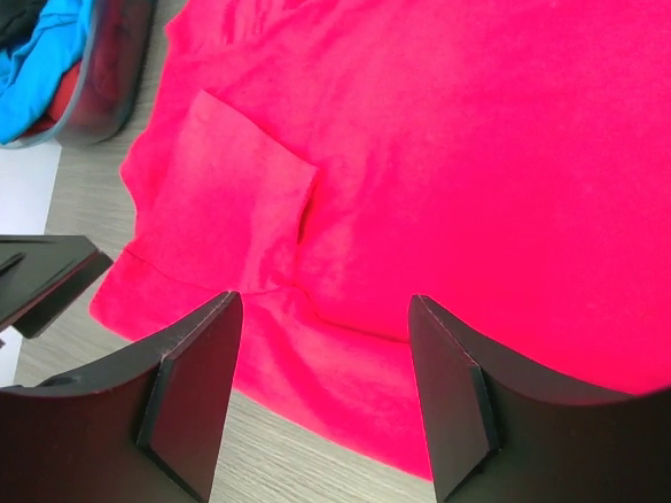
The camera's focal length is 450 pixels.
<question>Please tell me the depth of point [127, 234] as seen from the camera. Tell me briefly.</question>
<answer>Estimated at 49.1 centimeters.</answer>
<question>What's the distance between point [615, 148] and point [357, 93]? Tell me briefly.</question>
<answer>About 17.6 centimeters.</answer>
<question>Distance from point [127, 234] to point [535, 74]? Tell me briefly.</question>
<answer>Straight line: 42.3 centimeters.</answer>
<question>Point [580, 54] to point [624, 334], how far? Tell me briefly.</question>
<answer>Just about 15.3 centimeters.</answer>
<question>Tell me the distance from the viewpoint to point [535, 74]. Answer in a sentence.</question>
<answer>That's 26.3 centimeters.</answer>
<question>Say the depth of point [624, 334]. Tell me briefly.</question>
<answer>22.0 centimeters from the camera.</answer>
